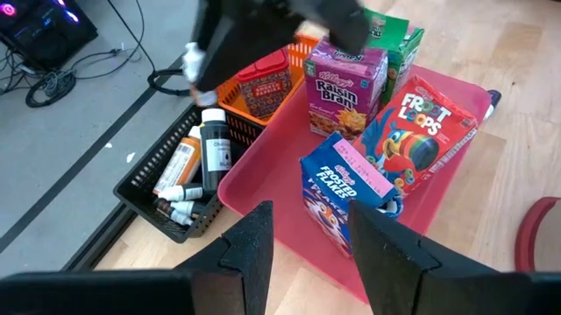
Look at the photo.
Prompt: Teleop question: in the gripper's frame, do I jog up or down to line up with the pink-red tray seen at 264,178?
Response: down

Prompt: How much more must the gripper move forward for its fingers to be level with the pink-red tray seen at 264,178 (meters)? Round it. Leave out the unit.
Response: 0.22

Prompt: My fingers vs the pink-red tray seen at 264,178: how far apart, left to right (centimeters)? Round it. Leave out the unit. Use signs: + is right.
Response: -3

